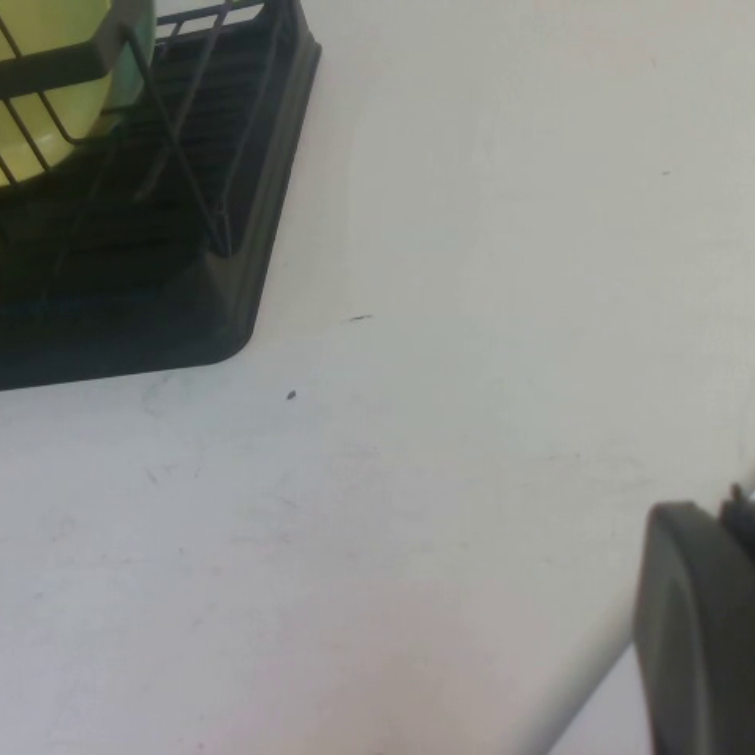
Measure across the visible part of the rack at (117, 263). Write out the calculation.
Actual size ≈ 12.5 cm
Edge pixels: (87, 41), (87, 378)
Apparent size = 378 − 41 = 337 px
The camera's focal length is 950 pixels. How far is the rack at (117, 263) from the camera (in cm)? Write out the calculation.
Distance = focal length × actual size / apparent size = 950 × 12.5 / 337 = 35.2 cm
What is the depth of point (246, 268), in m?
0.39
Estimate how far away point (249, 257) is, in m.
0.39
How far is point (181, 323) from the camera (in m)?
0.36
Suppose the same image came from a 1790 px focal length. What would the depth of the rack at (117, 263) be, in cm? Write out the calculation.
Distance = focal length × actual size / apparent size = 1790 × 12.5 / 337 = 66.4 cm
